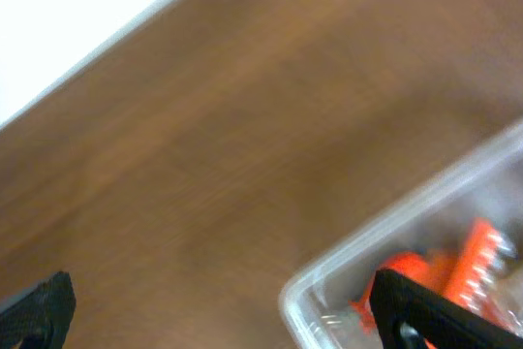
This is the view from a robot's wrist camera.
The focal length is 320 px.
Which way to the container at (x=482, y=188) from the tool tip, left or right?
1: left
2: right
2: right
